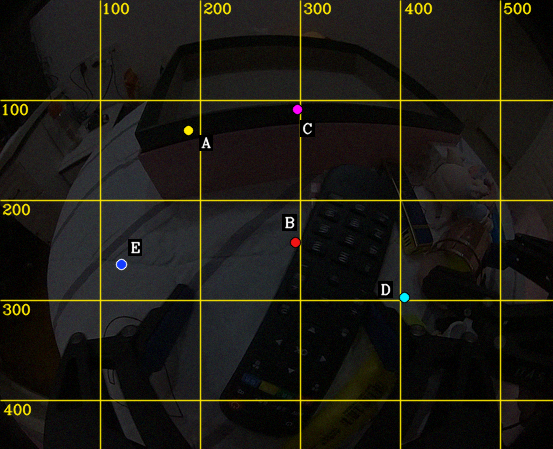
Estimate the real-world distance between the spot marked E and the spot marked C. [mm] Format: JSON {"answer_mm": 141}
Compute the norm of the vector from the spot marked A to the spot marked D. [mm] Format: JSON {"answer_mm": 160}
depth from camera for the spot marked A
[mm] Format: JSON {"answer_mm": 97}
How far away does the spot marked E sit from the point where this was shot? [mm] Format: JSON {"answer_mm": 110}
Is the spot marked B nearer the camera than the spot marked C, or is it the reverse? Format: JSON {"answer": "spot marked C"}
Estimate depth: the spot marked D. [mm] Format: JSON {"answer_mm": 110}
